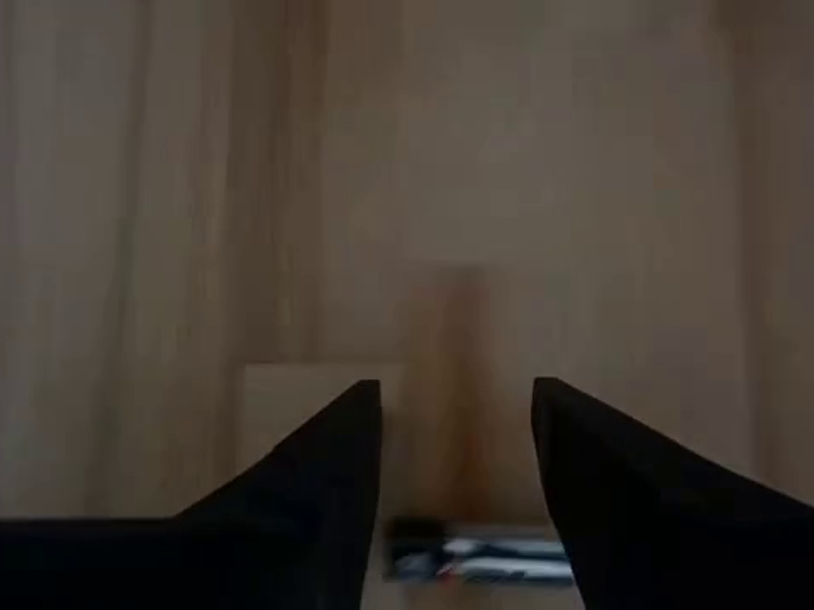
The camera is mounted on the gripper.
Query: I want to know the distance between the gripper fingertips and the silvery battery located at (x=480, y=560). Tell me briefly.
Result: 4.1 centimeters from the fingertips.
